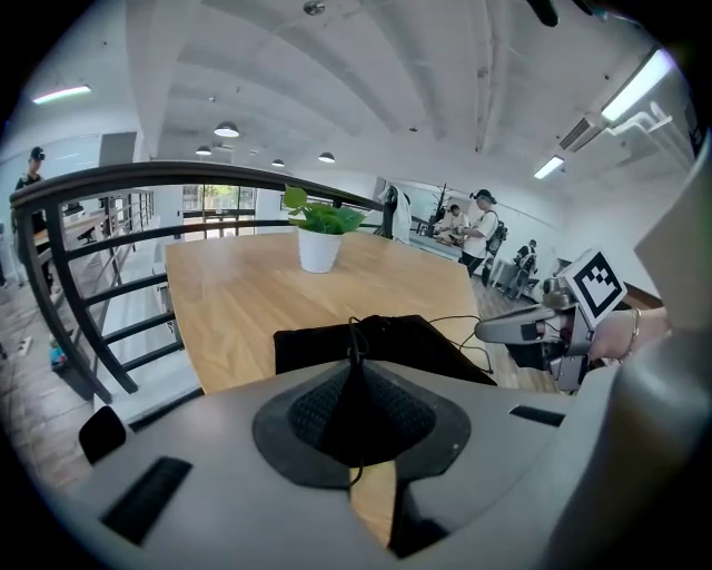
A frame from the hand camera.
How far is the bag located at [383, 336] from the surface at [300, 235]? Use cm. Round it.
27 centimeters.
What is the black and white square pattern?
It is a printed marker attached to a gripper-like device.
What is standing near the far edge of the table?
A potted plant
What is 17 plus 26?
43
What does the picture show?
A fisheye view of a bright indoor room with a wooden table holding a potted plant and a black cloth-like item, with several people in the background.
